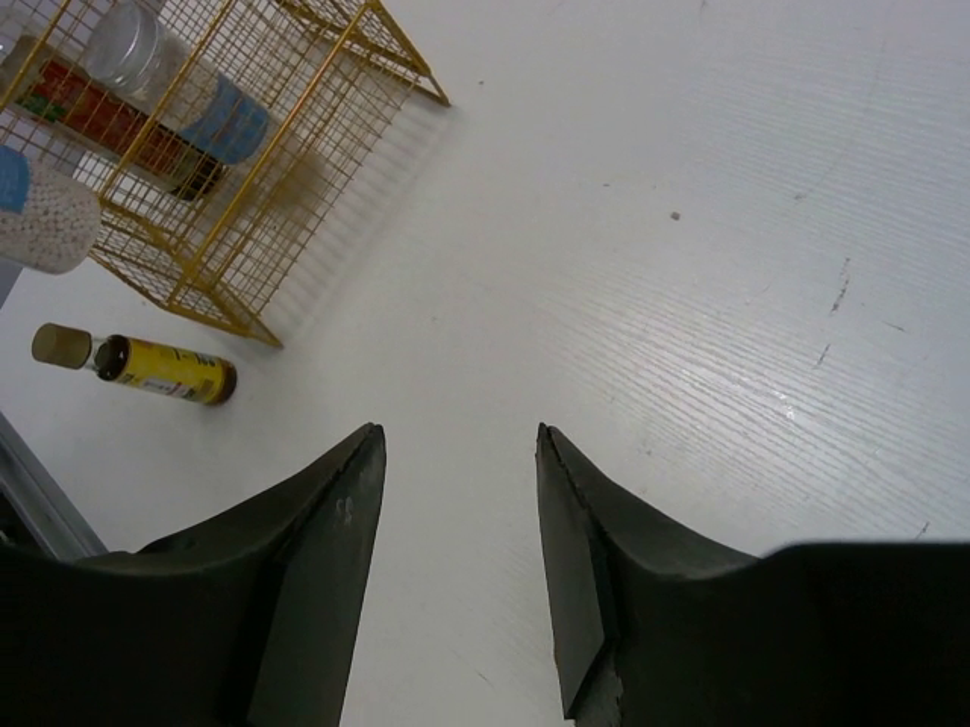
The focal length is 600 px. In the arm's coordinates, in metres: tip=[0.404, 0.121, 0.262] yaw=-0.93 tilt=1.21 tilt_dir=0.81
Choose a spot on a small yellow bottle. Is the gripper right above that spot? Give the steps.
Small yellow bottle: pixel (173, 371)
Going straight down, the gripper lands at: (640, 502)
Offset right in the image ≈ -0.353 m
Offset up in the image ≈ 0.106 m
Image right, in the arm's axes = (cos(yaw), sin(yaw)) = (cos(-0.93), sin(-0.93)) = (0.598, -0.802)
Image up, in the arm's axes = (-sin(yaw), cos(yaw)) = (0.802, 0.598)
Move = offset right × image right + offset up × image up = -0.353 × (0.598, -0.802) + 0.106 × (0.802, 0.598) = (-0.126, 0.346) m
Goal = tip + move = (0.404, 0.121) + (-0.126, 0.346) = (0.278, 0.467) m
Distance to move = √((-0.126)² + 0.346²) = 0.368 m
Lined up (within 0.02 m)? 0.368 ≥ 0.02, so no
